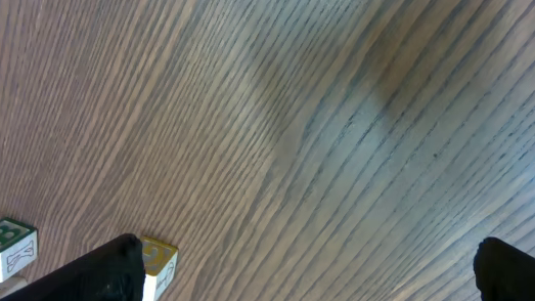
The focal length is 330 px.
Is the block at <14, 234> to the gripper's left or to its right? left
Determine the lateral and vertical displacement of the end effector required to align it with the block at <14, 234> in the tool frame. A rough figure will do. left: 24 cm, down: 11 cm
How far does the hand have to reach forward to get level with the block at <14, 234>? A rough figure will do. about 13 cm
